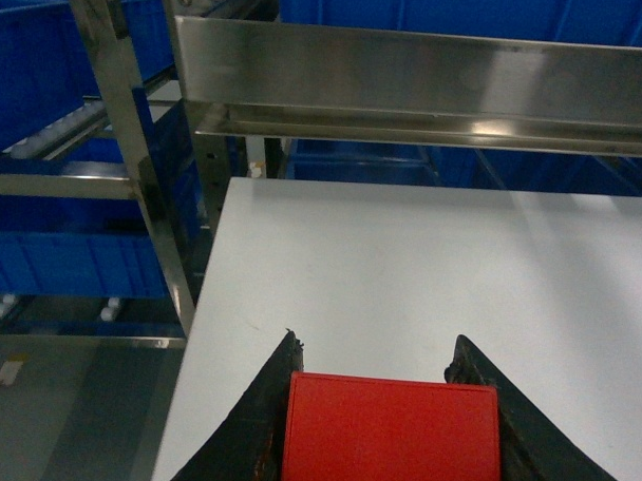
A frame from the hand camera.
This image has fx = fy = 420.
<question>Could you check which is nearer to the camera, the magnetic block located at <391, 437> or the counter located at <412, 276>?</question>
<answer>The magnetic block is nearer.</answer>
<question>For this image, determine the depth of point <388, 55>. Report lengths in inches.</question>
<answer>It's roughly 14.5 in from the lens.</answer>
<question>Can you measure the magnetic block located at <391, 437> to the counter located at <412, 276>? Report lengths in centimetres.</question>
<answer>I'd say 36.4 cm.</answer>
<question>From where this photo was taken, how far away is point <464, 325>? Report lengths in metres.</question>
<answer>About 0.379 m from the camera.</answer>
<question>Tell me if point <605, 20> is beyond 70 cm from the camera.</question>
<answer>No.</answer>
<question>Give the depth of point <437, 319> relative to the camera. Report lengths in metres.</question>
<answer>Approximately 0.383 m.</answer>
